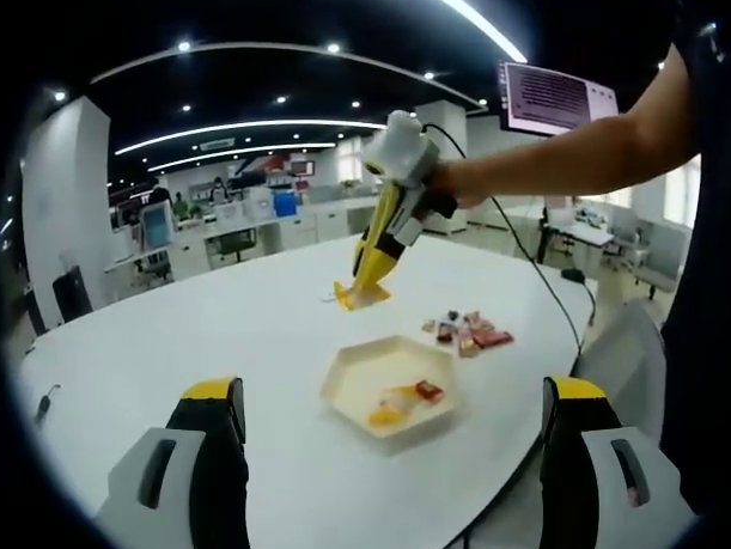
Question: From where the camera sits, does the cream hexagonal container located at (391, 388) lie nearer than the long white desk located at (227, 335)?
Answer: yep

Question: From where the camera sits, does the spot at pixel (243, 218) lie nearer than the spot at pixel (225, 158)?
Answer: yep

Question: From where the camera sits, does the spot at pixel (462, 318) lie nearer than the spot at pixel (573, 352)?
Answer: nope

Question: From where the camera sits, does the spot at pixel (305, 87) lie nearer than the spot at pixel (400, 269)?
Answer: nope

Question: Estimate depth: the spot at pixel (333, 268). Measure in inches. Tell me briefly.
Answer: Around 37.0 inches.

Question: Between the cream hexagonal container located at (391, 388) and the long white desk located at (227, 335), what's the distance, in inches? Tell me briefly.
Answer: The distance is about 16.4 inches.

